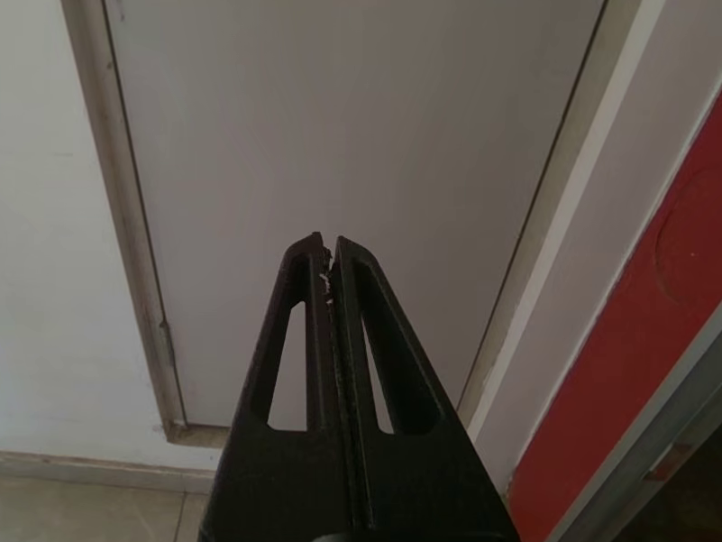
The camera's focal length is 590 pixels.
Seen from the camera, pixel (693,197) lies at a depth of 708 millimeters.
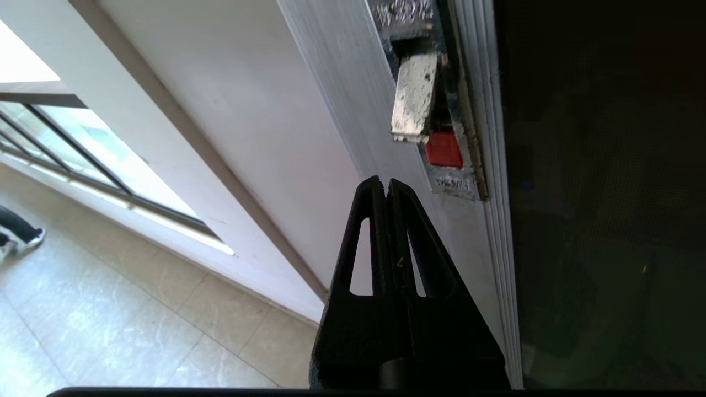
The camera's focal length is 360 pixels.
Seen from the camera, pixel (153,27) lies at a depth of 604 millimeters.
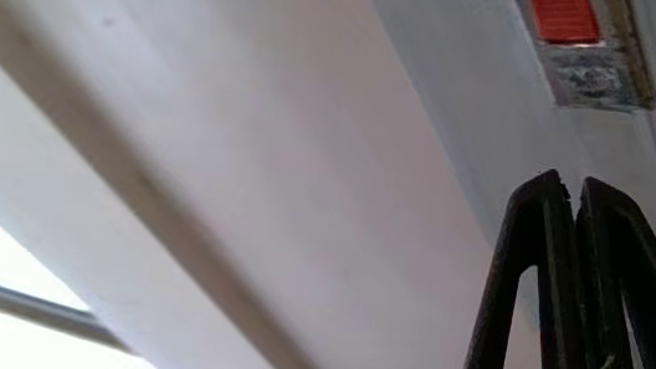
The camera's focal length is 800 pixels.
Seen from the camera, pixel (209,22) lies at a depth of 671 millimeters.
